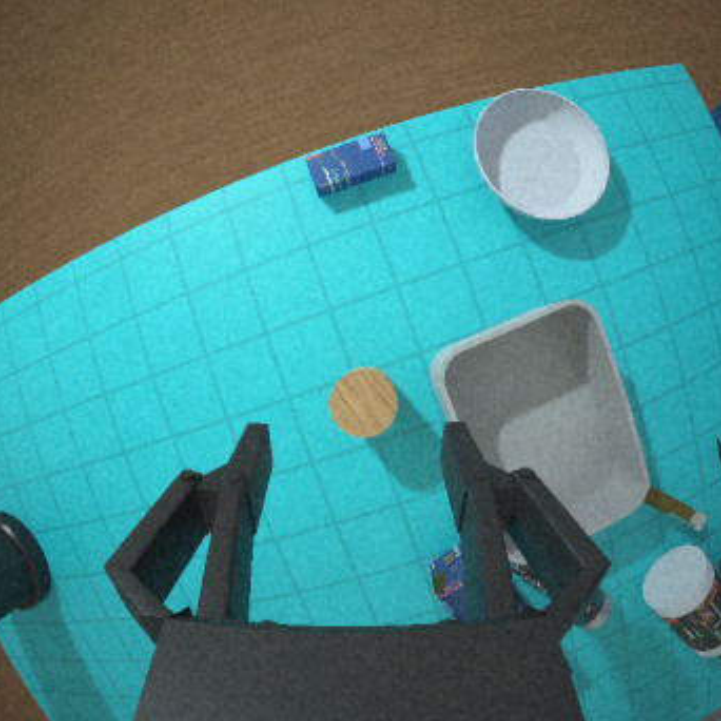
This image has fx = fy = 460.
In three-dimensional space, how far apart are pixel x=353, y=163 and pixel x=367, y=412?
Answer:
Roughly 14.5 centimetres
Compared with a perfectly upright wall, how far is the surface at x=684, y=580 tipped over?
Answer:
Roughly 1°
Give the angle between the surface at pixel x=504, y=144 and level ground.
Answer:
Roughly 0°
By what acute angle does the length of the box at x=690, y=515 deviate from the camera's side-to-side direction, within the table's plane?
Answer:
Roughly 29°
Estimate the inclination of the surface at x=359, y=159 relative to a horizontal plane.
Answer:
Roughly 0°
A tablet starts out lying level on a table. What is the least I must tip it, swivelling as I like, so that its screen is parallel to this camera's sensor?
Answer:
Roughly 4°
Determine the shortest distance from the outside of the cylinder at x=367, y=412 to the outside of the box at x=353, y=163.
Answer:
Roughly 10.8 centimetres
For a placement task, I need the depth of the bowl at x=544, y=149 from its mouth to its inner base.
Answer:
Roughly 1.9 centimetres
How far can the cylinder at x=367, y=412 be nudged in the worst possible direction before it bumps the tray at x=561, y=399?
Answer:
Roughly 2.2 centimetres
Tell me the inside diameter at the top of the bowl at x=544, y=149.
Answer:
Roughly 8.7 centimetres
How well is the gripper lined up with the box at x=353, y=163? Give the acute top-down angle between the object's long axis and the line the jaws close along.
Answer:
Roughly 19°
